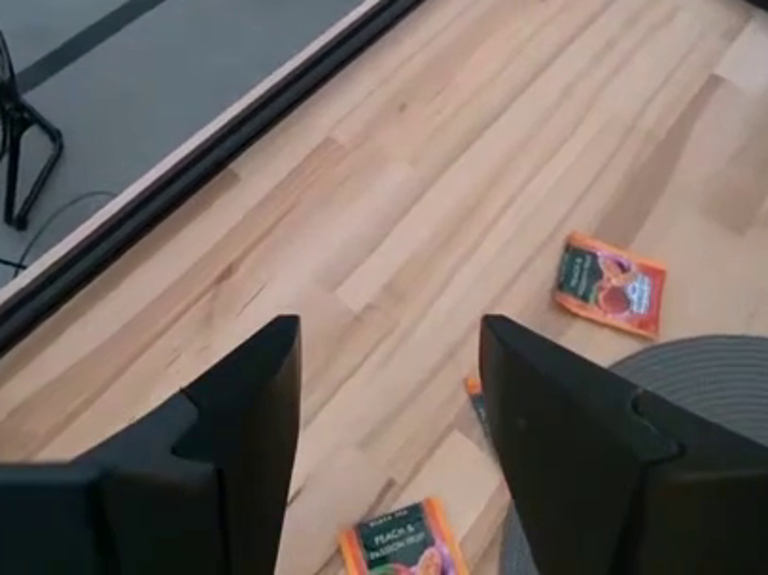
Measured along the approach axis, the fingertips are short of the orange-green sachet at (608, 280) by thirty-one centimetres.
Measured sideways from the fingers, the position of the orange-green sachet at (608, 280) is nineteen centimetres right.
